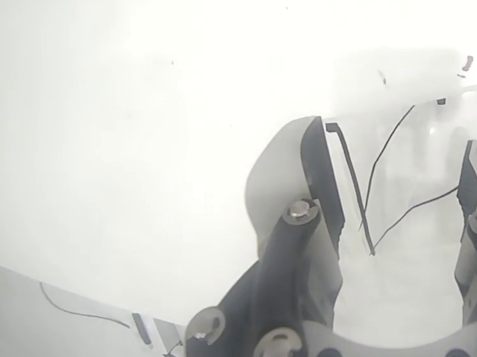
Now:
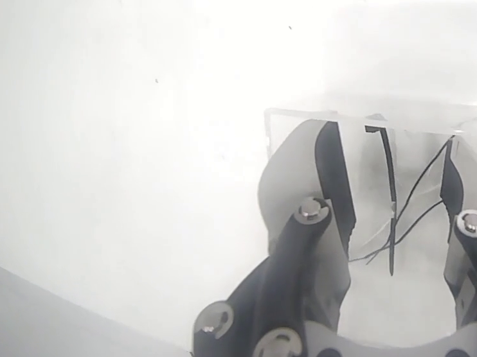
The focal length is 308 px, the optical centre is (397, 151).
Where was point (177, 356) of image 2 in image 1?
hidden
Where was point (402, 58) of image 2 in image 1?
[390, 33]
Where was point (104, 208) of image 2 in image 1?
[127, 192]
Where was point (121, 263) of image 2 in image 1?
[140, 245]
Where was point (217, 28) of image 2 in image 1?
[238, 20]
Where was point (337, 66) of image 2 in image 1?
[338, 43]
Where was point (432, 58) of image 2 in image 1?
[415, 30]
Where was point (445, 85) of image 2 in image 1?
[426, 52]
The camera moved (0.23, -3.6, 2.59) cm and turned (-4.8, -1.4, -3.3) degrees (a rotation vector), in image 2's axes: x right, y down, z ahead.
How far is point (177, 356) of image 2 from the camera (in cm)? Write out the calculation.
In image 1: hidden, so can't triangulate
Estimated depth ≈ 21.6 cm
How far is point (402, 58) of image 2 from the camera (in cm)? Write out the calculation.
In image 1: (390, 33)
Lens distortion: small
With the camera's turn undone = (390, 33) rotated by (4.8, 1.4, 3.3) degrees = (405, 2)
Parallax in y = 2 − 58 = -56 px
Pixels from centre = 2 − 151 = -149 px
Depth = (focal length × move down − pixels from centre × move ahead) / parallax = (308 × (-3.6) − (-149) × 2.59) / (-56) = (-1108.8 − (-385.91)) / (-56) = -722.89 / (-56) = 12.9 cm
